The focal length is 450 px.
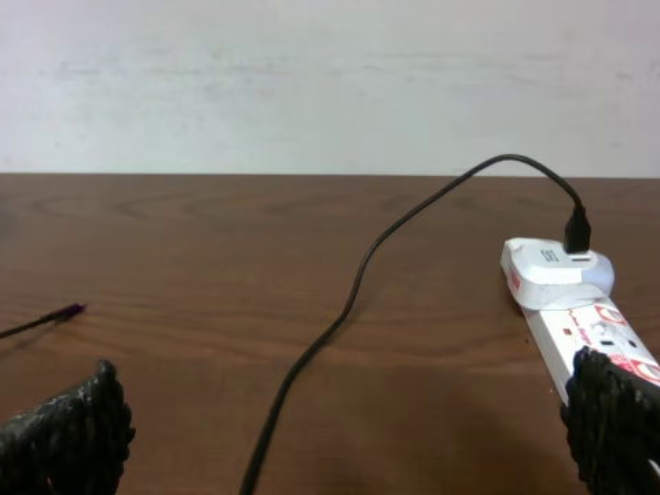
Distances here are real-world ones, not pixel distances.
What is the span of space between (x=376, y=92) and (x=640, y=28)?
312 millimetres

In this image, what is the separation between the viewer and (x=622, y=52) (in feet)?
1.704

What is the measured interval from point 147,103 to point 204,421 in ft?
1.509

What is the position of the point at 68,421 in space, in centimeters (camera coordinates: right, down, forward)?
(-4.6, 3.1, 7.9)

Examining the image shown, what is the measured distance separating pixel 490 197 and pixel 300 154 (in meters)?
0.258

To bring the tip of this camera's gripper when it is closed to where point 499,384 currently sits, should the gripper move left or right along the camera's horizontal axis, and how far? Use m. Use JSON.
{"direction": "right", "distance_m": 0.113}

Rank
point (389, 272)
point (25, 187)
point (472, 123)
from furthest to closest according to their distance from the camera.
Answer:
point (25, 187) → point (472, 123) → point (389, 272)

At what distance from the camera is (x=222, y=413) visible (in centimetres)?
29.0

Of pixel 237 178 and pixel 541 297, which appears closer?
pixel 541 297

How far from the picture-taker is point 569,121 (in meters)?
0.567

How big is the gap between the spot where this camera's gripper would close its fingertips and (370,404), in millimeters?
207

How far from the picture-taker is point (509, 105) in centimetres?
56.3

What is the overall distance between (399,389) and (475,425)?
52mm

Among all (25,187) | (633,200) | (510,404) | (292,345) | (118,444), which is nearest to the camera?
(118,444)

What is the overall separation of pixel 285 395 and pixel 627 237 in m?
0.380

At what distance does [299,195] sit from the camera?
0.558 m

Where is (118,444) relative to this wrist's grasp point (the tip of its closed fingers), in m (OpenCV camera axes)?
(-0.046, 0.007, -0.001)

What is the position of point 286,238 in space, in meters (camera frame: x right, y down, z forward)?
(-0.046, -0.009, 0.473)

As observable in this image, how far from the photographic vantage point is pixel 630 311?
353 millimetres

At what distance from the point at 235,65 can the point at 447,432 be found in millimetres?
487

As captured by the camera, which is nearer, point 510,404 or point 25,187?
point 510,404

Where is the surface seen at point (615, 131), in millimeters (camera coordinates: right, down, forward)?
(370, -151, 567)

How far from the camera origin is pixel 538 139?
583mm

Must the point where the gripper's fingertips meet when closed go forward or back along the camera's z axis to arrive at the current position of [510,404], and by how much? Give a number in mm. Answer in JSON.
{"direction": "forward", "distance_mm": 189}

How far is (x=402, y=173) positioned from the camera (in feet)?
2.043

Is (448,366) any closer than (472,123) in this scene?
Yes

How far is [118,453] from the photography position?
9.4 centimetres
